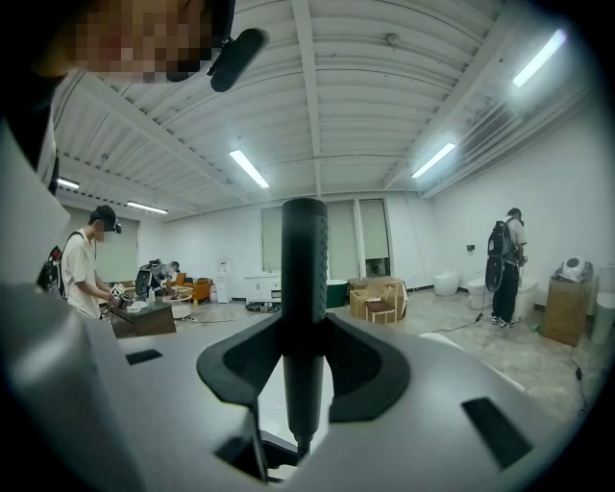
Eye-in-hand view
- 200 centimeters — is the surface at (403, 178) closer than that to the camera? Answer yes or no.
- no
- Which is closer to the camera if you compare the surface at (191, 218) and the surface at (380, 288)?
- The surface at (380, 288) is the nearer one.
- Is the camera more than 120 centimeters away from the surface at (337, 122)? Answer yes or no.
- yes
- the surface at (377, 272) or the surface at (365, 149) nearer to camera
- Going with the surface at (365, 149).
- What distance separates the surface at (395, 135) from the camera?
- Around 183 centimeters.
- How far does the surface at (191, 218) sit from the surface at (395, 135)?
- About 612 centimeters, straight-line.
